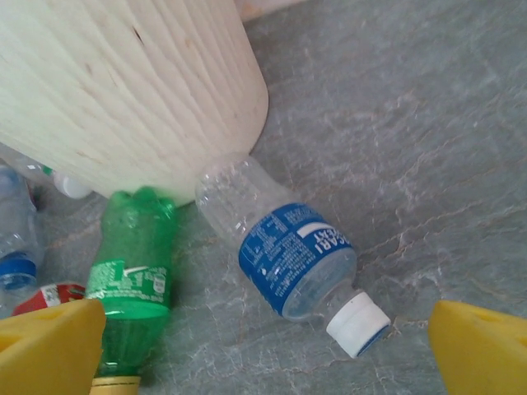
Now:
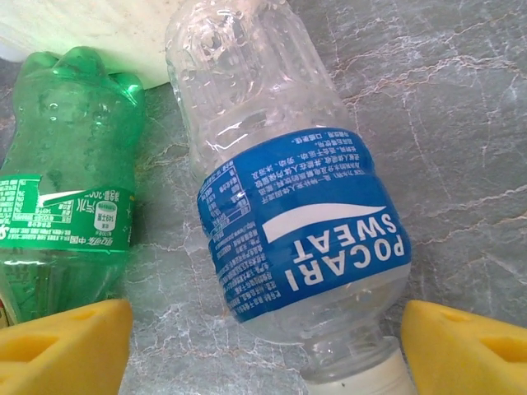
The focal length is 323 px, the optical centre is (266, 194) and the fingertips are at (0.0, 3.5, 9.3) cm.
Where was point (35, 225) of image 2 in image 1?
[122, 287]
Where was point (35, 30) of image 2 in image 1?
[122, 180]
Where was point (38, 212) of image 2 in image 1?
[123, 280]
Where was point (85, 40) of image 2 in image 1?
[146, 182]
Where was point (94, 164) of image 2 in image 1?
[152, 251]
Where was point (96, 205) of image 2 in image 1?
[154, 276]
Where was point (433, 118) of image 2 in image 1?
[345, 207]
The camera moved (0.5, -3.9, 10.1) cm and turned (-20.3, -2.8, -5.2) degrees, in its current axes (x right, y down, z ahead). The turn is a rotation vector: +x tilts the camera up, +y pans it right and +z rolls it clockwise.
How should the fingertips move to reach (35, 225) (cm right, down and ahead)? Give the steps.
In image 1: (122, 287)
Lens distortion: small
Without the rotation = (122, 287) rotated by (20.3, 2.8, 5.2) degrees = (142, 158)
Disparity in x = 142 − 35 = 107 px
Pixels from centre = 142 − 266 = -124 px
Depth = (focal length × move right − pixels from centre × move ahead) / disparity = (323 × 0.5 − (-124) × 10.1) / 107 = (161.5 − (-1252.4)) / 107 = 1413.9 / 107 = 13.2 cm
Right of the camera ≈ -9.6 cm
Down from the camera ≈ 1.3 cm
Offset = (right, down, depth) − fingertips = (-9.6, 1.3, 13.2) − (0.0, 3.5, 9.3) = (-9.6, -2.2, 3.9) cm
If I closed now, would that point be between the fingertips? no
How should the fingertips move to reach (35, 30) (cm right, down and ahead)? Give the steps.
In image 1: (122, 180)
Lens distortion: small
Without the rotation = (122, 180) rotated by (20.3, 2.8, 5.2) degrees = (136, 46)
Disparity in x = 136 − 35 = 101 px
Pixels from centre = 136 − 266 = -130 px
Depth = (focal length × move right − pixels from centre × move ahead) / disparity = (323 × 0.5 − (-130) × 10.1) / 101 = (161.5 − (-1313)) / 101 = 1474.5 / 101 = 14.6 cm
Right of the camera ≈ -10.6 cm
Down from the camera ≈ -7.5 cm
Offset = (right, down, depth) − fingertips = (-10.6, -7.5, 14.6) − (0.0, 3.5, 9.3) = (-10.6, -11.0, 5.3) cm
If I closed now, would that point be between the fingertips? no
